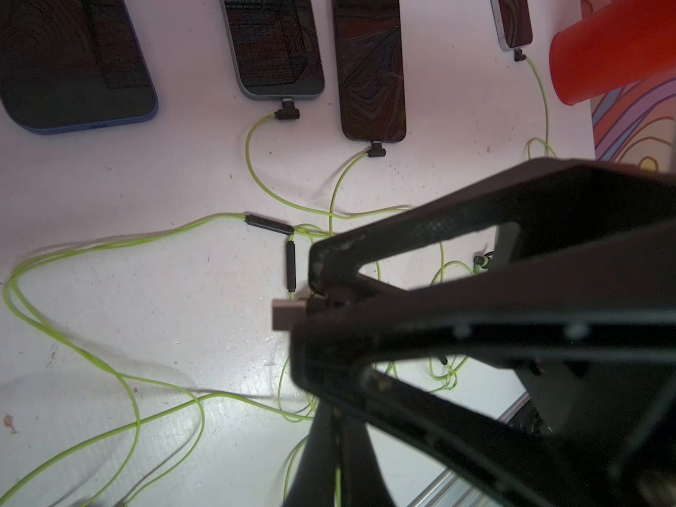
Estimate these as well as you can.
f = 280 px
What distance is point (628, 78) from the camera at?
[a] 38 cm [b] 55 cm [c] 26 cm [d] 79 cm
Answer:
[a] 38 cm
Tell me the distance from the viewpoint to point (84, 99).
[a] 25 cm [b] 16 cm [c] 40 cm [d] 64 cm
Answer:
[b] 16 cm
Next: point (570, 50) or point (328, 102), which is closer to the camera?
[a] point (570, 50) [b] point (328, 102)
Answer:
[b] point (328, 102)
